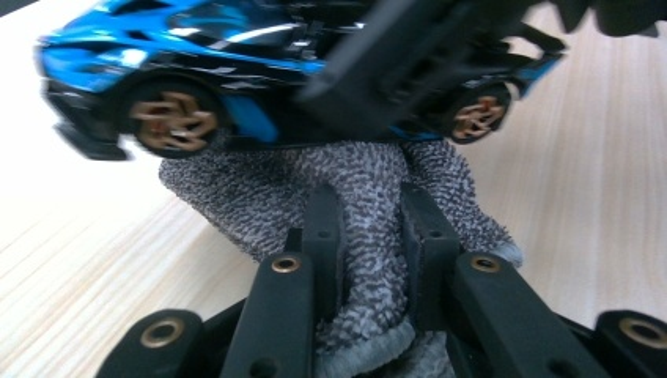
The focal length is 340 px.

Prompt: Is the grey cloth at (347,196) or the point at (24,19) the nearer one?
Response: the grey cloth at (347,196)

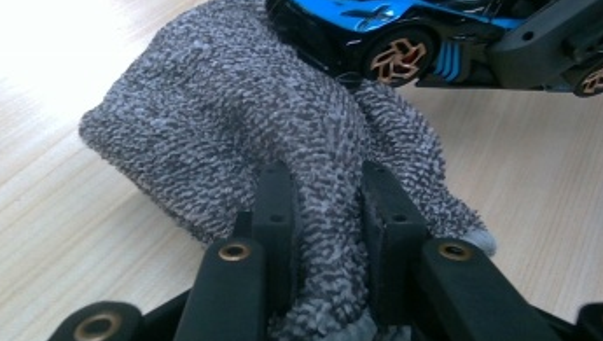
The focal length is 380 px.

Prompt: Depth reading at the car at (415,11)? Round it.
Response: 0.11 meters

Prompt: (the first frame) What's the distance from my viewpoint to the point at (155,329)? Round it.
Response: 0.06 meters

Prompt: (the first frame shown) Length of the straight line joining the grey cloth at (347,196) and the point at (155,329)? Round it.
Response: 0.05 meters

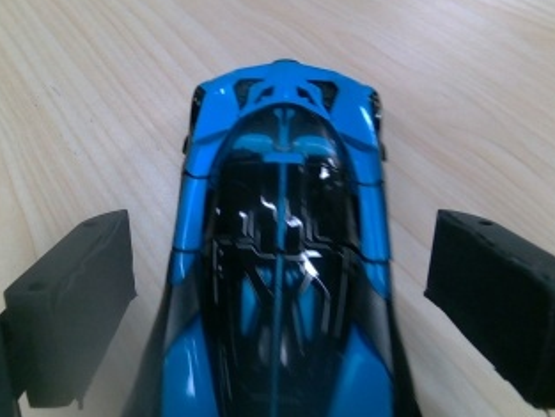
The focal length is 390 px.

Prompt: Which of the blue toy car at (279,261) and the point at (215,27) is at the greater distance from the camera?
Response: the point at (215,27)

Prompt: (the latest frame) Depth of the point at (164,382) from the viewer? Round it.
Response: 0.08 meters

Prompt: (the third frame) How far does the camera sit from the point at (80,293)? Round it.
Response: 0.07 meters

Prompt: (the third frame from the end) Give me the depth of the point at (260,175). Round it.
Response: 0.10 meters

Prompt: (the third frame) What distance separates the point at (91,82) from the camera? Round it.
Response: 0.17 meters

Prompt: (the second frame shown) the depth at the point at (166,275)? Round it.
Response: 0.15 meters

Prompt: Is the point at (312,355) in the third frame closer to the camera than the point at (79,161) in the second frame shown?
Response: yes

